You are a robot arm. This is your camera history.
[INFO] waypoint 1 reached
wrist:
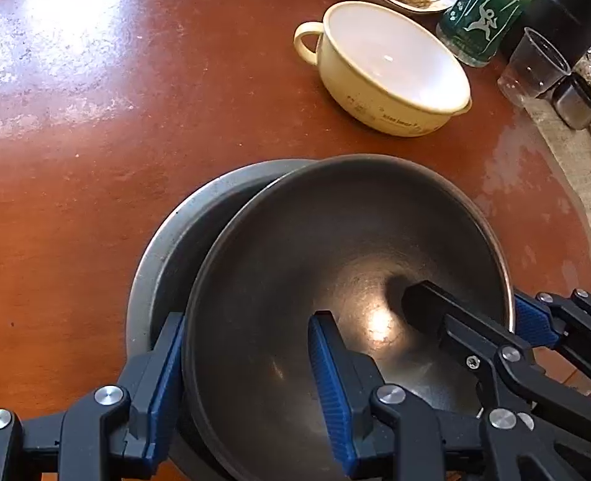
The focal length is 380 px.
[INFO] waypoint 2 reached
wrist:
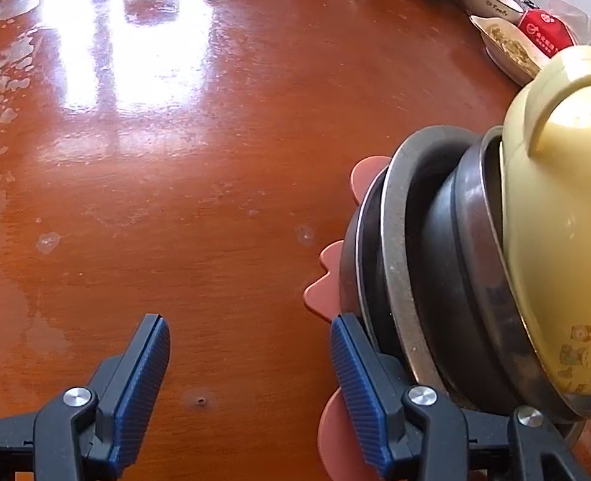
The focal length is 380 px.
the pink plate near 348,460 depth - 0.096 metres.
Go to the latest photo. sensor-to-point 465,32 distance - 0.439 metres.
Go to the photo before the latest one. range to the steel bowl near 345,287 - 0.147 metres.
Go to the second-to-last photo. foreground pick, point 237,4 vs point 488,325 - Point 488,325.
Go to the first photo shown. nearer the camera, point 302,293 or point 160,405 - Point 160,405.
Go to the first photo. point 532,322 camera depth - 0.132 metres.
